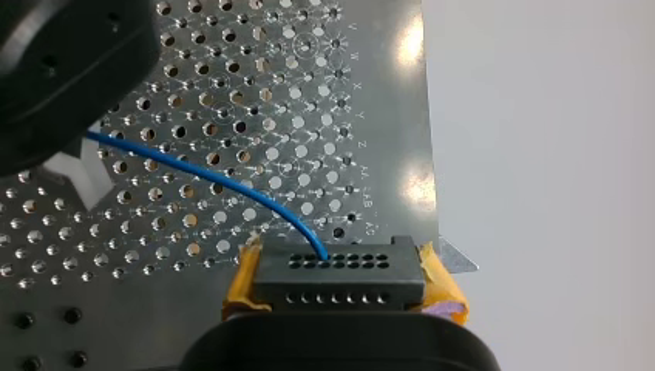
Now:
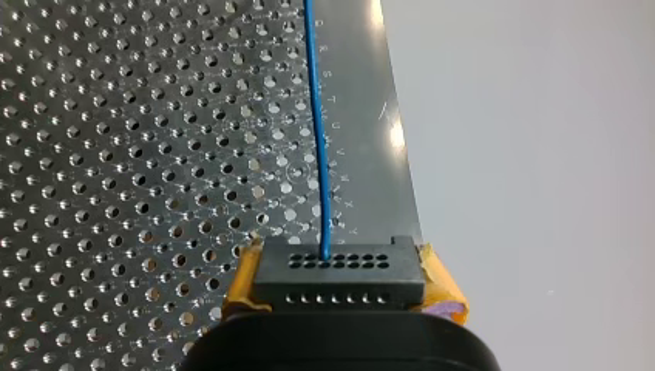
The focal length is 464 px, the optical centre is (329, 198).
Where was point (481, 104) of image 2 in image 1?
out of view
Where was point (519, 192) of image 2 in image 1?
[535, 86]
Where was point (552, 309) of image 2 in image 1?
[551, 208]
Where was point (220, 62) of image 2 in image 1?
out of view
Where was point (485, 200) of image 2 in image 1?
[499, 92]
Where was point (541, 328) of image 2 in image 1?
[537, 225]
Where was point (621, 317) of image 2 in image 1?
[618, 221]
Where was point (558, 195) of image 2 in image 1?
[575, 93]
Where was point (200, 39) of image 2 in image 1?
out of view
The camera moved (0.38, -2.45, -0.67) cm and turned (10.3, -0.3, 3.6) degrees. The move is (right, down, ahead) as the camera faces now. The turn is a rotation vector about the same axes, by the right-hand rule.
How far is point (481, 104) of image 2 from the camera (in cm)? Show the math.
Same point in image 1: out of view, so can't triangulate
Depth ≈ 37.0 cm
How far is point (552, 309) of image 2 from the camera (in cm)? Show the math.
Same point in image 1: (551, 208)
Lens distortion: small
Corrected for the turn = (551, 208) rotated by (-10.3, 0.3, -3.6) degrees = (561, 278)
Disparity in y = 278 − 309 = -31 px
Pixels from centre = 278 − 198 = 80 px
Depth = (focal length × move down − pixels from centre × move ahead) / disparity = (464 × (-2.45) − 80 × (-0.67)) / (-31) = (-1136.8 − (-53.6)) / (-31) = -1083.2 / (-31) = 34.9 cm
